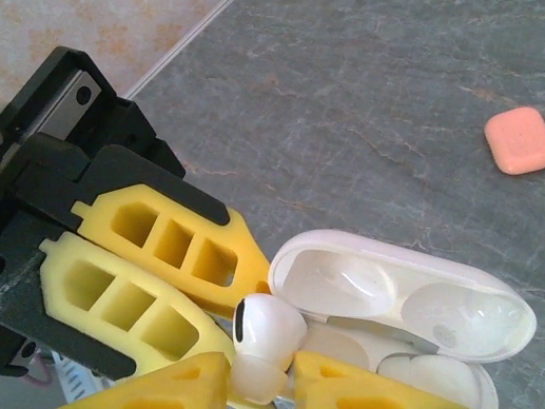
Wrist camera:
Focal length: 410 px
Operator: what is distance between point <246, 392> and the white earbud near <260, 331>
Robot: about 1.5cm
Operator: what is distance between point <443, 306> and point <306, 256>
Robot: about 3.4cm
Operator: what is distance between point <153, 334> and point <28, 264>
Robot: about 3.5cm
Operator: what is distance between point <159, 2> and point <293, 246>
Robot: about 66.5cm
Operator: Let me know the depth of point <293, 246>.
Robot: about 9.3cm
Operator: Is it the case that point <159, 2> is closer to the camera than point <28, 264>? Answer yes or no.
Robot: no
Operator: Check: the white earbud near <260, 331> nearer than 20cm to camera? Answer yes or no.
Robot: yes
